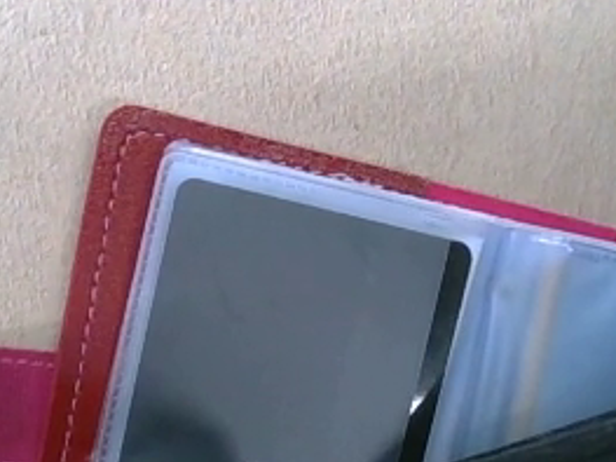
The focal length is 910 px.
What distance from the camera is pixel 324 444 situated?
0.512ft

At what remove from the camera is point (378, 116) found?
6.60 inches

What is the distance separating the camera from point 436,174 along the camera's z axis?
17.2 cm

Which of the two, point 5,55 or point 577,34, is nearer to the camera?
point 5,55

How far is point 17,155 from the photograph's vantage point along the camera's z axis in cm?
14.6

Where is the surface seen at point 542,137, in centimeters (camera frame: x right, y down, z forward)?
(4.4, -1.7, 18.0)

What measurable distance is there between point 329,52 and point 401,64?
14 mm

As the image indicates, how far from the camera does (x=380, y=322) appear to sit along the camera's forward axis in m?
0.159

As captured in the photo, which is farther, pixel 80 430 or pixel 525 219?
pixel 525 219

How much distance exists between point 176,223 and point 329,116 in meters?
0.035

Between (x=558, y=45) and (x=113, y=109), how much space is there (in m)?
0.086

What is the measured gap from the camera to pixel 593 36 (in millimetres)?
183

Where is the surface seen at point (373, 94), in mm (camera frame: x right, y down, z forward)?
(11, -24, 167)

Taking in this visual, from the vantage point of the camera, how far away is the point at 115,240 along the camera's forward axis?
14.7 centimetres

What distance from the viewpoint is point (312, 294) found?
156 millimetres

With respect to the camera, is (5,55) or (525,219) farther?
(525,219)

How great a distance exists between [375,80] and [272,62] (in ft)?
0.064

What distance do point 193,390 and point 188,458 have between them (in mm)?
12

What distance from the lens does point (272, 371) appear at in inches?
6.04

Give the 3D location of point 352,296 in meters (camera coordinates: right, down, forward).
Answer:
(0.007, 0.012, 0.158)

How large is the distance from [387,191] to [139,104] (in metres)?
0.045
